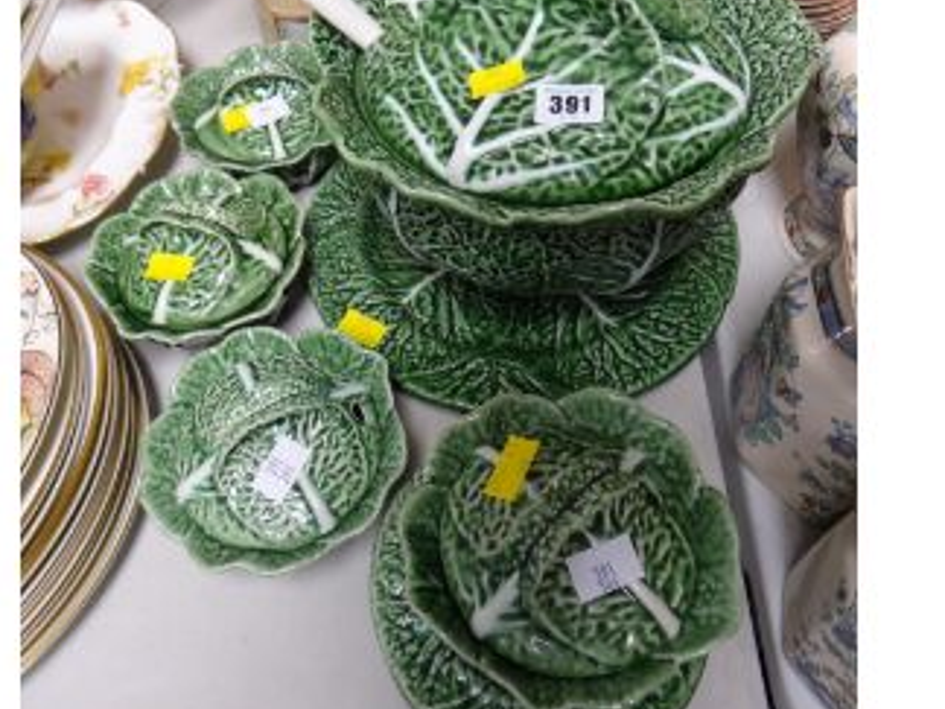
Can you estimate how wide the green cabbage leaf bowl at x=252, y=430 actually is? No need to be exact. The green cabbage leaf bowl at x=252, y=430: about 152 mm.
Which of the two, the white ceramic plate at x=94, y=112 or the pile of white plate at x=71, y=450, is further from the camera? It would be the white ceramic plate.
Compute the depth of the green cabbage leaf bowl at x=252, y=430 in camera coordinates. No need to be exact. It's roughly 752 mm from the lens.
